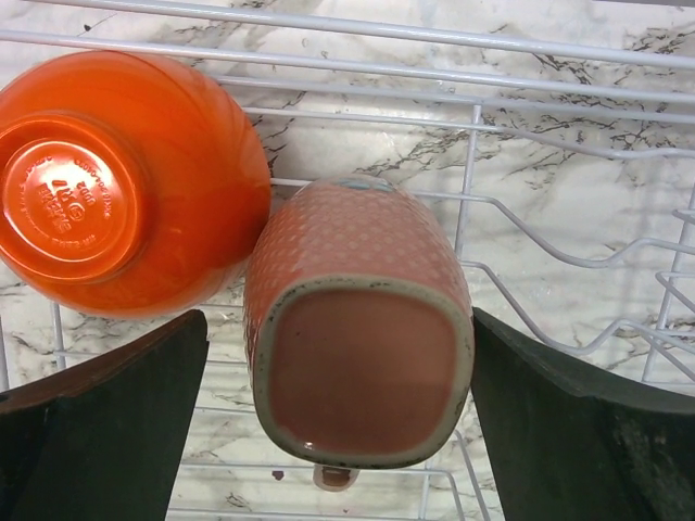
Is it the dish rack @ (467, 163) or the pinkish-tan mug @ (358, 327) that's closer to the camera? The pinkish-tan mug
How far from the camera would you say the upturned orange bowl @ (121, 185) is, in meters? 0.130 m
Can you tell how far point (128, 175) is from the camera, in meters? 0.128 m
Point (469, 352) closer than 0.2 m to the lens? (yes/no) Yes
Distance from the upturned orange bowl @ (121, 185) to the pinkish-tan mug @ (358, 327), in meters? 0.089 m
